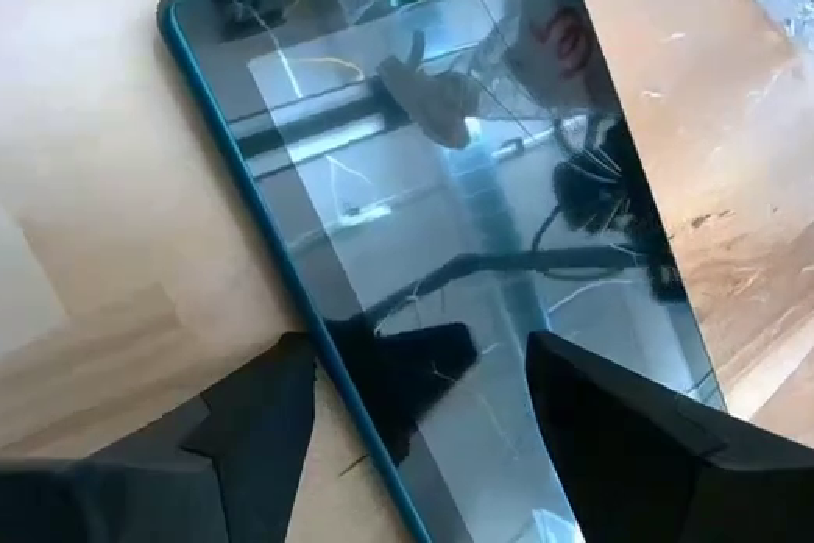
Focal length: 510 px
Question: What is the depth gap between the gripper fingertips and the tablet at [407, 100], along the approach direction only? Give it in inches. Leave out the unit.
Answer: 1.0

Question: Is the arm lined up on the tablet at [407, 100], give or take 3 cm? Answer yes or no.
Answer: No

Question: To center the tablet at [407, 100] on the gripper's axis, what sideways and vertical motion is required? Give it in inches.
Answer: left 0.1, then up 2.0

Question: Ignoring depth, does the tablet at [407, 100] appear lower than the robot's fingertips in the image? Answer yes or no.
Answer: No

